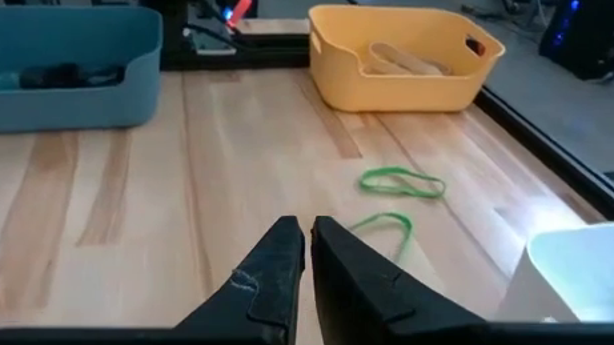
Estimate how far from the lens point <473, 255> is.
roughly 13.4 inches

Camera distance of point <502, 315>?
roughly 10.3 inches

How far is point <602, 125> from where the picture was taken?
roughly 93.2 inches

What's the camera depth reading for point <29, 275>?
roughly 10.7 inches

